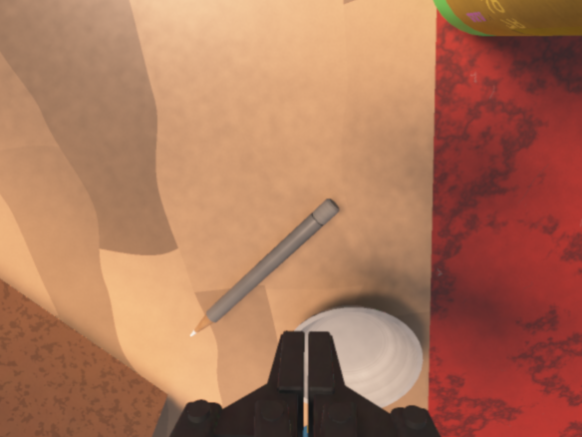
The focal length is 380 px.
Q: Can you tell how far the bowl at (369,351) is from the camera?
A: 23.7 cm
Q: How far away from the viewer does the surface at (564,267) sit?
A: 21.3 cm
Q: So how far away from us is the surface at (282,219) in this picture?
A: 20.5 cm
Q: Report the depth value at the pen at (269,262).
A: 20.6 cm
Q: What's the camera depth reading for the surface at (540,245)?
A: 20.7 cm
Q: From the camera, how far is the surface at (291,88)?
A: 17.6 cm
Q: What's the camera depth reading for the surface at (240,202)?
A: 20.1 cm
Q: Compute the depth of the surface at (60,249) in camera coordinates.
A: 21.8 cm
